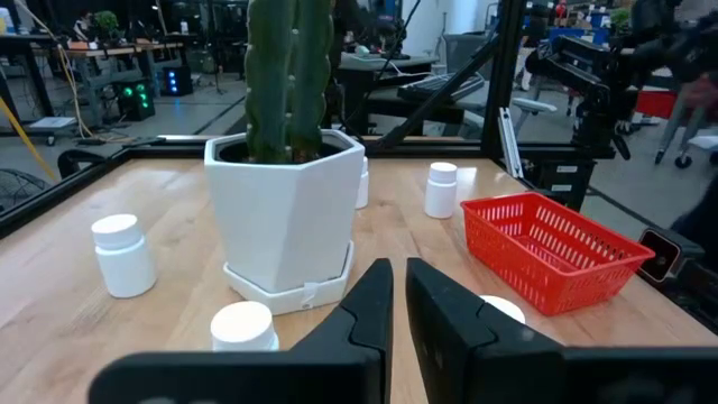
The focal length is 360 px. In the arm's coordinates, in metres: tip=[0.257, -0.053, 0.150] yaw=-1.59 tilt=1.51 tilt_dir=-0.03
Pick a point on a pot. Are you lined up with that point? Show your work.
Pot: at (286, 213)
Where the gripper would land if lowered straight down: below the picture
Offset right in the picture ≈ -0.065 m
Offset up in the picture ≈ 0.160 m
Picture right, in the arm's axes = (cos(yaw), sin(yaw)) = (cos(-1.59), sin(-1.59)) = (-0.019, -1.000)
Picture up, in the arm's axes = (-sin(yaw), cos(yaw)) = (1.000, -0.019)
Move = offset right · picture right + offset up · picture up = -0.065 · (-0.019, -1.000) + 0.160 · (1.000, -0.019) = (0.161, 0.062) m
Target = tip + move = (0.257, -0.053) + (0.161, 0.062) = (0.418, 0.009) m
Distance to move = √(0.161² + 0.062²) = 0.173 m
Lined up (within 0.02 m)? 0.173 ≥ 0.02, so no
